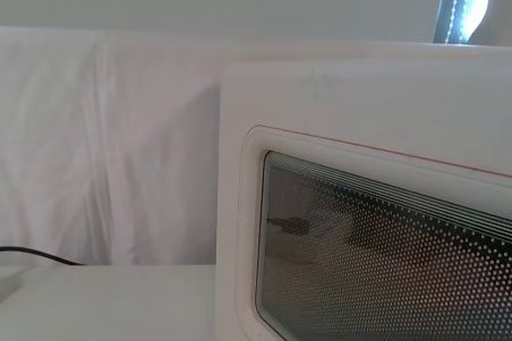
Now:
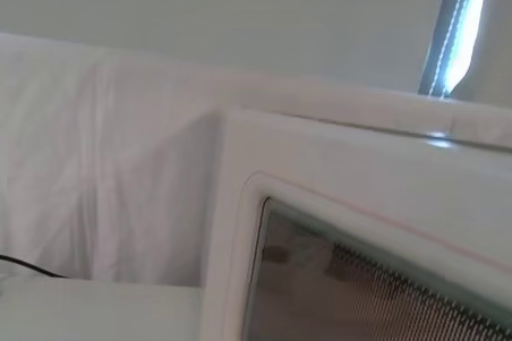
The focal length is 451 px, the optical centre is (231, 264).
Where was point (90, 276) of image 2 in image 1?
[108, 262]
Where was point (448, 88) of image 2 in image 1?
[465, 35]
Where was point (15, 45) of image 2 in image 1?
[13, 37]
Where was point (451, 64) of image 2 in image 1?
[467, 9]
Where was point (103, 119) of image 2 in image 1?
[107, 103]
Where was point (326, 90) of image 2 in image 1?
[332, 48]
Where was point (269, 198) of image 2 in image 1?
[269, 152]
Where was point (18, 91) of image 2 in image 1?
[21, 83]
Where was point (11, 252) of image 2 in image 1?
[30, 244]
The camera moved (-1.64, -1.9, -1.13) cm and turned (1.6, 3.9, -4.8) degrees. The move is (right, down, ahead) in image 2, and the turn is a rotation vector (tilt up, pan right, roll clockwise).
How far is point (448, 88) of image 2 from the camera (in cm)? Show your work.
Match in image 1: (465, 35)
Lens distortion: small
With the camera's turn undone = (465, 35) rotated by (-1.6, -3.9, 4.8) degrees = (441, 76)
Parallax in y = 76 - 88 = -12 px
Pixels from centre = 76 - 264 = -188 px
Depth = (focal length * move down - pixels from centre * move ahead) / parallax = (451 * (-1.9) - (-188) * (-1.13)) / (-12) = (-856.9 - 212.44) / (-12) = -1069.34 / (-12) = 89.1 cm
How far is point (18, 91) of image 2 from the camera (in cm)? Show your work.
Match in image 1: (21, 83)
Lens distortion: small
With the camera's turn undone = (21, 83) rotated by (-1.6, -3.9, 4.8) degrees = (1, 73)
Parallax in y = 73 - 91 = -18 px
Pixels from centre = 73 - 264 = -191 px
Depth = (focal length * move down - pixels from centre * move ahead) / parallax = (451 * (-1.9) - (-191) * (-1.13)) / (-18) = (-856.9 - 215.83) / (-18) = -1072.73 / (-18) = 59.6 cm
